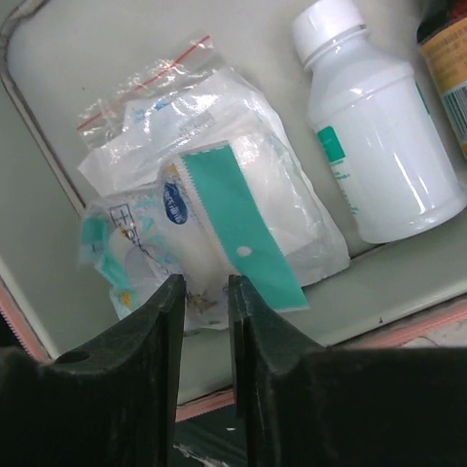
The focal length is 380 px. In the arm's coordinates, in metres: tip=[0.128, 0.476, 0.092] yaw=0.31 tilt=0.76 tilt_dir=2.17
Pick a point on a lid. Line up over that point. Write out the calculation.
Lid: at (327, 18)
Spot straight below the gripper: (209, 279)
Error right in the picture ≈ 0.042 m
Error up in the picture ≈ 0.102 m
Picture right, in the arm's axes = (cos(yaw), sin(yaw)) = (cos(0.31), sin(0.31)) = (0.952, 0.305)
Picture up, in the arm's axes = (-sin(yaw), cos(yaw)) = (-0.305, 0.952)
Move = error right · picture right + error up · picture up = 0.042 · (0.952, 0.305) + 0.102 · (-0.305, 0.952) = (0.009, 0.110) m
Target = tip + move = (0.128, 0.476) + (0.009, 0.110) = (0.137, 0.586) m
Distance to move = √(0.009² + 0.110²) = 0.110 m
Lined up already (within 0.02 m)? 0.110 ≥ 0.02, so no
